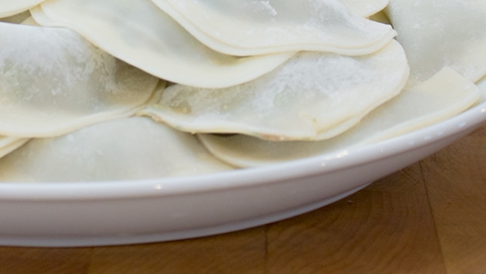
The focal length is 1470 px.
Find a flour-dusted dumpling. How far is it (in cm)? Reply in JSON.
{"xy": [367, 132], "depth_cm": 46.6}
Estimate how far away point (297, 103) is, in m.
0.47
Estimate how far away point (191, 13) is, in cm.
48.7
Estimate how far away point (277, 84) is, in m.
0.47
